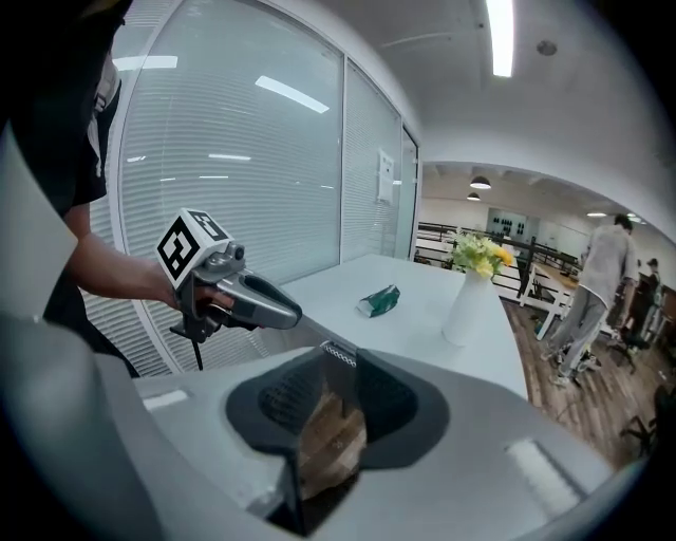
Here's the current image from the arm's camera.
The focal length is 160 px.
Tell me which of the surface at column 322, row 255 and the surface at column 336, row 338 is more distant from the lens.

surface at column 322, row 255

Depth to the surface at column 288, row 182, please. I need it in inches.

28.0

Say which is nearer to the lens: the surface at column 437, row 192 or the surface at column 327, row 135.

surface at column 327, row 135

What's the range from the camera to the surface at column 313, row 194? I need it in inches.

33.2

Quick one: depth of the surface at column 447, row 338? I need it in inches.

16.7

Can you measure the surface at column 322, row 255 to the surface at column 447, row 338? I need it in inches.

31.6

